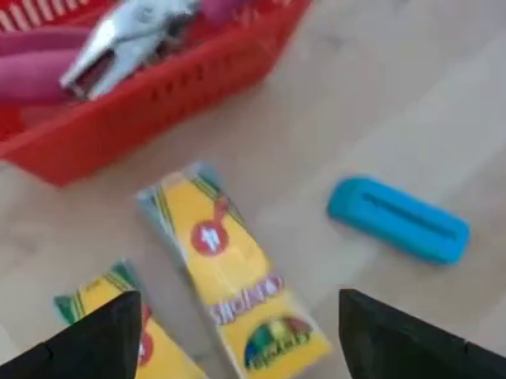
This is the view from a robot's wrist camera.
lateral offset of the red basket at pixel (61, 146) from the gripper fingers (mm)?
Left by 63 millimetres.
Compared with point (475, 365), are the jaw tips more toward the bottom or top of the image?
Top.
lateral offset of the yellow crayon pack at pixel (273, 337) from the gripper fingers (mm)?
Right by 17 millimetres.
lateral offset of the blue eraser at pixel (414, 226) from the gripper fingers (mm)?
Right by 81 millimetres.
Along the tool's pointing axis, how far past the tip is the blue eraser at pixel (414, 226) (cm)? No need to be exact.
7 centimetres.
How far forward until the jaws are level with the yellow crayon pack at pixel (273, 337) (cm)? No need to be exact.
3 centimetres.
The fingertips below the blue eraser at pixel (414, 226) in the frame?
Yes.
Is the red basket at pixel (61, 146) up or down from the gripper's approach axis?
Up.
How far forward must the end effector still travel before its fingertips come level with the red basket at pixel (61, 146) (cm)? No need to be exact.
6 centimetres.
